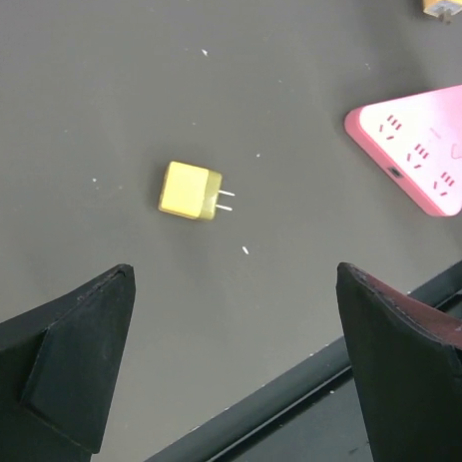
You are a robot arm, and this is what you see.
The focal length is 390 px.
From the lens, the yellow cube-shaped charger plug at (x=192, y=187) is about 0.317 meters away.
For the yellow cube-shaped charger plug at (x=192, y=187), the width is 0.045 meters.
